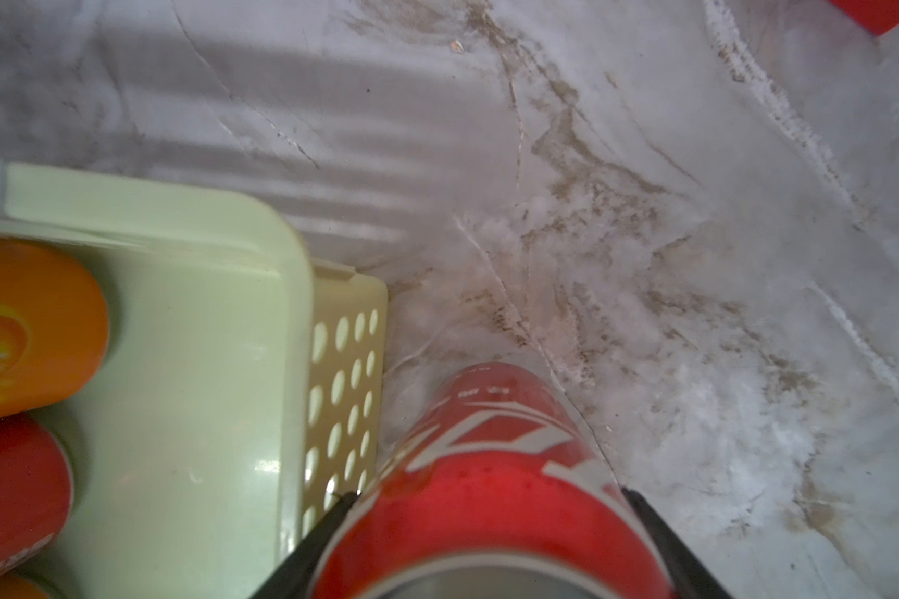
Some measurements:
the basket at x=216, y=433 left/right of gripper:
left
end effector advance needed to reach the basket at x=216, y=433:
2.1 in
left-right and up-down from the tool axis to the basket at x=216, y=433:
4.9 in left; 1.1 in down
